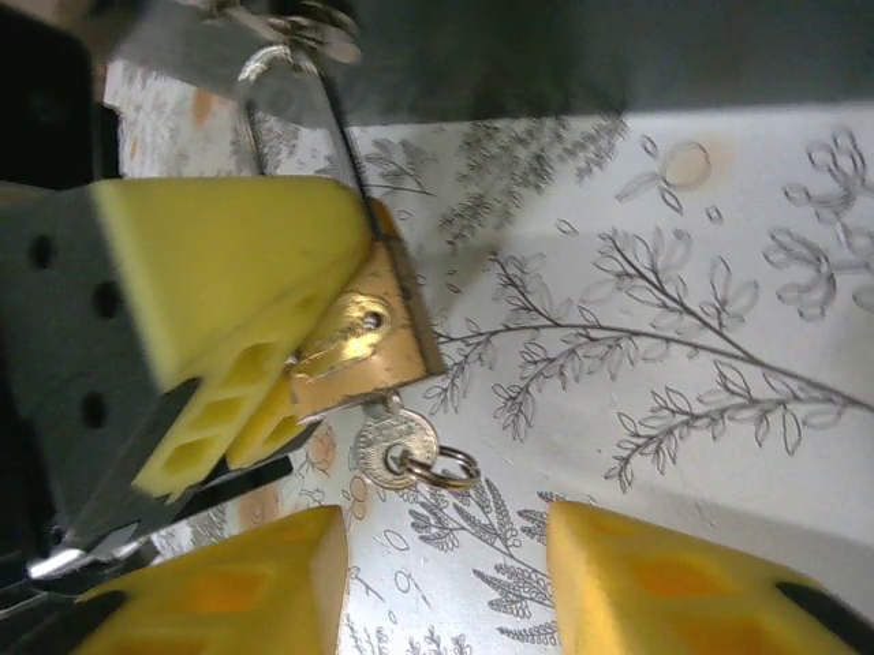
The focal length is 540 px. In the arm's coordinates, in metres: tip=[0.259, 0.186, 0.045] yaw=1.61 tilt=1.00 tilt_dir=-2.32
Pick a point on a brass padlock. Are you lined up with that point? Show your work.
Brass padlock: at (362, 341)
Where the gripper would land if lowered straight down: (561, 509)
Gap right in the image ~ -0.002 m
Gap up in the image ~ 0.032 m
Image right, in the arm's axes = (cos(yaw), sin(yaw)) = (cos(1.61), sin(1.61)) = (-0.039, 0.999)
Image up, in the arm's axes = (-sin(yaw), cos(yaw)) = (-0.999, -0.039)
Move = gap right * image right + gap up * image up = -0.002 * (-0.039, 0.999) + 0.032 * (-0.999, -0.039) = (-0.032, -0.003) m
Target = tip + move = (0.259, 0.186) + (-0.032, -0.003) = (0.227, 0.183) m
Distance to move = sqrt((-0.032)**2 + (-0.003)**2) = 0.032 m
Lined up (within 0.02 m)? 0.032 >= 0.02, so no
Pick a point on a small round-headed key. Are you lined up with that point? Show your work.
Small round-headed key: at (393, 444)
Where the gripper would land if lowered straight down: (561, 509)
Gap right in the image ~ -0.006 m
Gap up in the image ~ 0.015 m
Image right, in the arm's axes = (cos(yaw), sin(yaw)) = (cos(1.61), sin(1.61)) = (-0.039, 0.999)
Image up, in the arm's axes = (-sin(yaw), cos(yaw)) = (-0.999, -0.039)
Move = gap right * image right + gap up * image up = -0.006 * (-0.039, 0.999) + 0.015 * (-0.999, -0.039) = (-0.015, -0.007) m
Target = tip + move = (0.259, 0.186) + (-0.015, -0.007) = (0.244, 0.179) m
Distance to move = sqrt((-0.015)**2 + (-0.007)**2) = 0.017 m
Lined up (within 0.02 m)? 0.017 < 0.02, so yes
